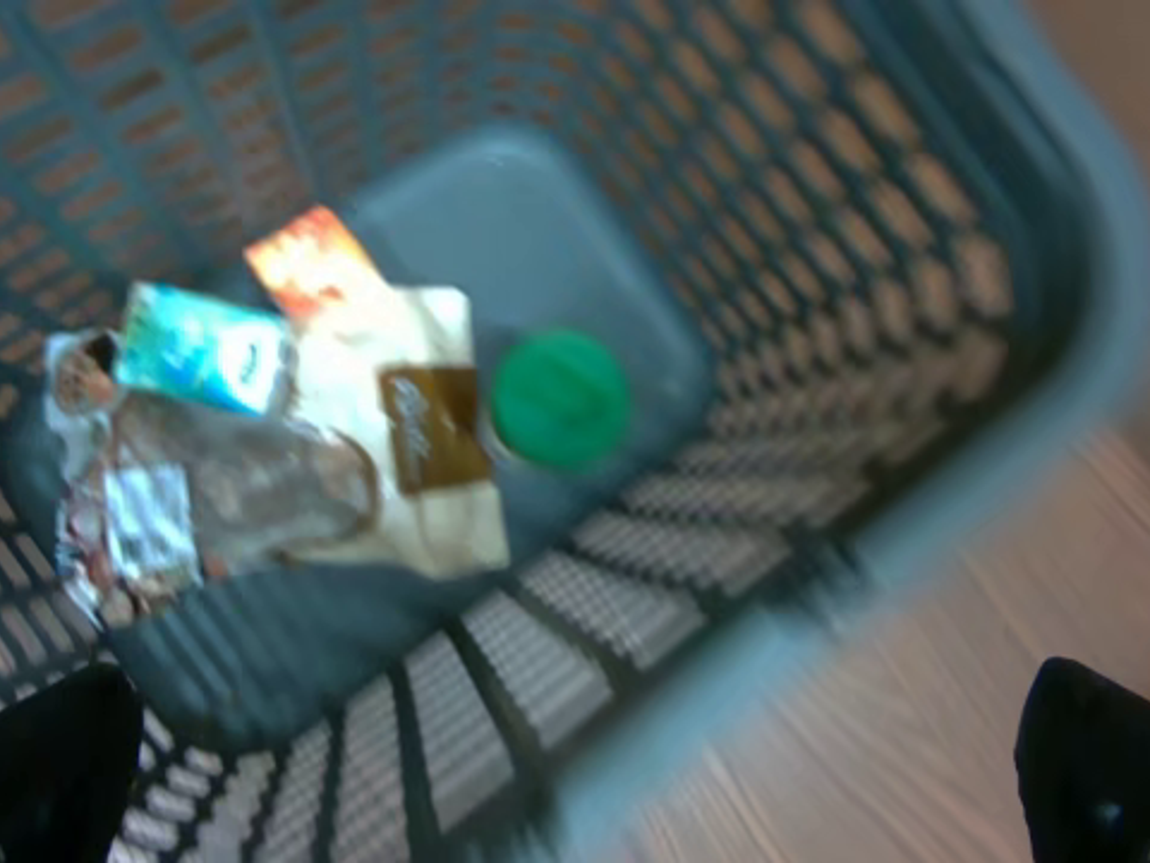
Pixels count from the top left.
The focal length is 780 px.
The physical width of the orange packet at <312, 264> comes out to fifty-two millimetres.
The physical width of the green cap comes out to sixty-five millimetres.
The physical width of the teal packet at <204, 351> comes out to fifty millimetres.
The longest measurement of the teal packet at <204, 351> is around seventy-nine millimetres.
